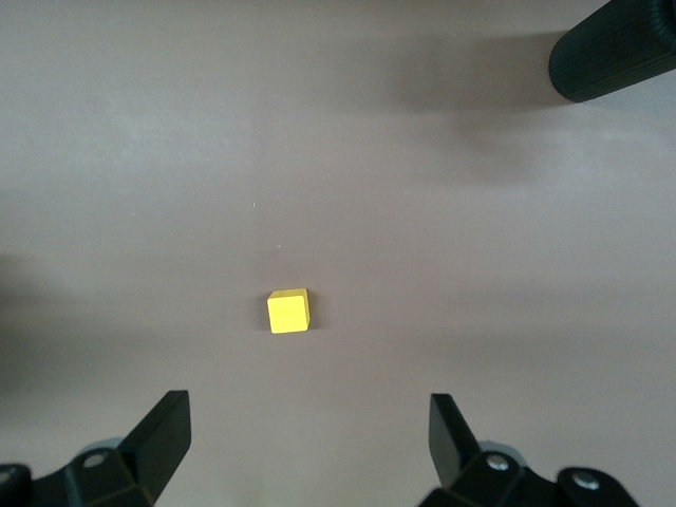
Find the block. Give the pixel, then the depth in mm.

<287, 312>, 545 millimeters

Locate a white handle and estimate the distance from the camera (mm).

not in frame

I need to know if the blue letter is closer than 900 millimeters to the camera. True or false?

not visible

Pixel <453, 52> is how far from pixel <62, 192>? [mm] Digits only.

577

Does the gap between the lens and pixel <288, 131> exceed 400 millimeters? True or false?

true

